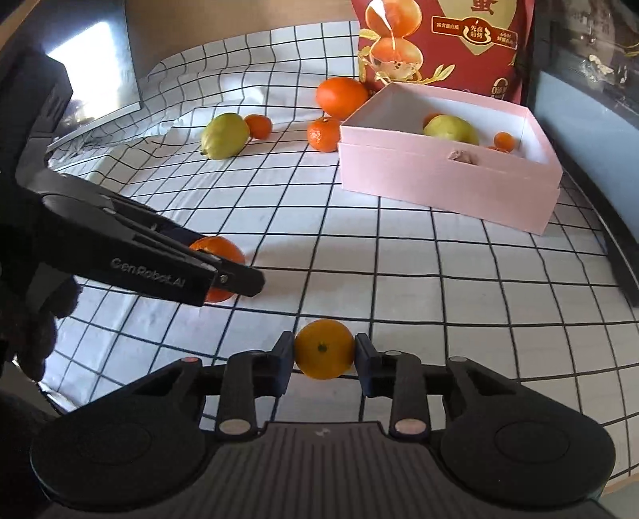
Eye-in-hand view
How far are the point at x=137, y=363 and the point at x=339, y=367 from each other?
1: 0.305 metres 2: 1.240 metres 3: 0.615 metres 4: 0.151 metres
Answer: 4
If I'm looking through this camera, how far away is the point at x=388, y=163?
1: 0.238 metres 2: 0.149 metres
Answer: 1
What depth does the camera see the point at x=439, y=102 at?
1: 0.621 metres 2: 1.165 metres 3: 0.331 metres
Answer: 3
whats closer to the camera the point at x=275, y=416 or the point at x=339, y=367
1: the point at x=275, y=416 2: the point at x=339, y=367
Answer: 2
